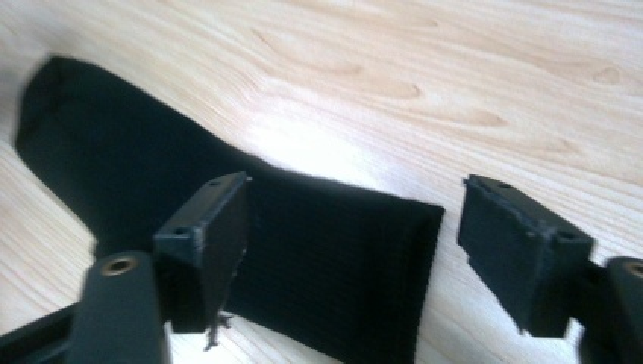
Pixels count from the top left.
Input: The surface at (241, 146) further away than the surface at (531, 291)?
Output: Yes.
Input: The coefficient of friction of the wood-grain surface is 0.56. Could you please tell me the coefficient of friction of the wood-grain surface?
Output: It is 0.56.
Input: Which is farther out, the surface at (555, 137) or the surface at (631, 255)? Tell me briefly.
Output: the surface at (555, 137)
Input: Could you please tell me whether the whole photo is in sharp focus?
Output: No, the photo is rather soft, and the far left end of the fabric is noticeably blurry.
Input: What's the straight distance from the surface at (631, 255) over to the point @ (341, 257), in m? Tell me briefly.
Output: Just about 0.126m.
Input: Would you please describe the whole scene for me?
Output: A long piece of black fabric, which looks like a sock, lies on a light surface with a wood-grain pattern. The two dark fingers of a gripper reach in from the lower left and lower right, with one finger over the fabric and the other over the bare surface.
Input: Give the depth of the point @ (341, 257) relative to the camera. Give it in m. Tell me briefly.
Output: It's roughly 0.143m from the lens.
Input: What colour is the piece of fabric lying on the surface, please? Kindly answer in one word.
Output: Black
